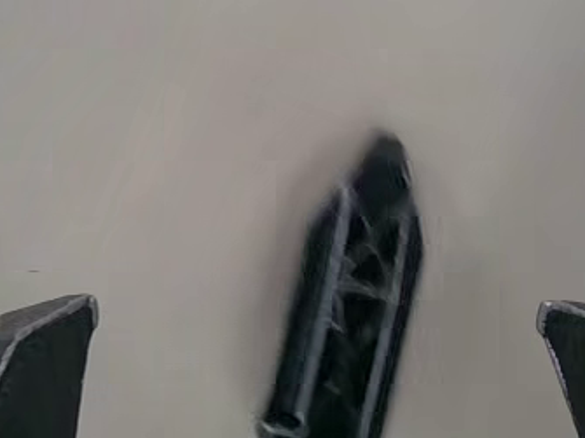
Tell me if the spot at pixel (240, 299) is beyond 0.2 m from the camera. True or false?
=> False.
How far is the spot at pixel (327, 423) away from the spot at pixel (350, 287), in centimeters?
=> About 2.9 cm.
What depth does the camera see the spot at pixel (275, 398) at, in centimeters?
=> About 15.0 cm.
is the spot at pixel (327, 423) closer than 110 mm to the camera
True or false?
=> False.
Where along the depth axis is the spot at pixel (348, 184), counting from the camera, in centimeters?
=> About 15.5 cm.
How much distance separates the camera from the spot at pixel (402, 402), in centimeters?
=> About 15.0 cm.
